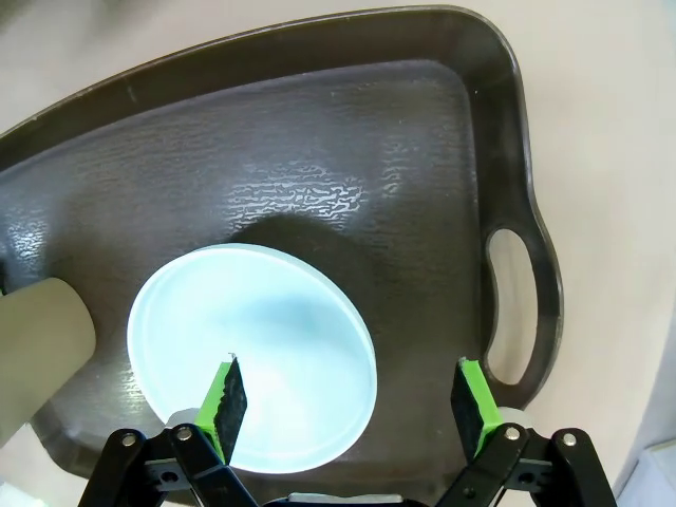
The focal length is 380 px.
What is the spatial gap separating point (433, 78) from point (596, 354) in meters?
0.188

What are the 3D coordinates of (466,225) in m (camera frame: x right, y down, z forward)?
(0.063, -0.017, 0.183)

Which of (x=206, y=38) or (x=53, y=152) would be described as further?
(x=53, y=152)

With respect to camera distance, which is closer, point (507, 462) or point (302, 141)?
point (507, 462)

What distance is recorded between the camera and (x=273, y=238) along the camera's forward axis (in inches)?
7.66

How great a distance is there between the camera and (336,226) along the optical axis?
0.621 feet

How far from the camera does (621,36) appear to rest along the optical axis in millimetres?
143

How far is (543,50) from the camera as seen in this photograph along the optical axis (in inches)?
6.05

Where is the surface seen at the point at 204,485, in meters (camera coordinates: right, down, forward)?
(-0.032, 0.054, 0.077)

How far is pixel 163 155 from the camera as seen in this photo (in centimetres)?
18.7

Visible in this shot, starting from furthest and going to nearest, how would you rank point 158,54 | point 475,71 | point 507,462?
1. point 158,54
2. point 475,71
3. point 507,462

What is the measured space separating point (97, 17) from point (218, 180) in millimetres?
141

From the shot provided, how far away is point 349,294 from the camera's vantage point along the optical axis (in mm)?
199

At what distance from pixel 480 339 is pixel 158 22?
0.830 feet

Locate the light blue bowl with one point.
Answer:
[264, 318]

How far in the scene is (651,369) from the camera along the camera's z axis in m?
0.196

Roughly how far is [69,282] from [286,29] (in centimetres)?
21.3

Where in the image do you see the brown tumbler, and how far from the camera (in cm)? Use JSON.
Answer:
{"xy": [37, 348], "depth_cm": 16.5}

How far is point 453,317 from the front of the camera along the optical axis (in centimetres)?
19.8
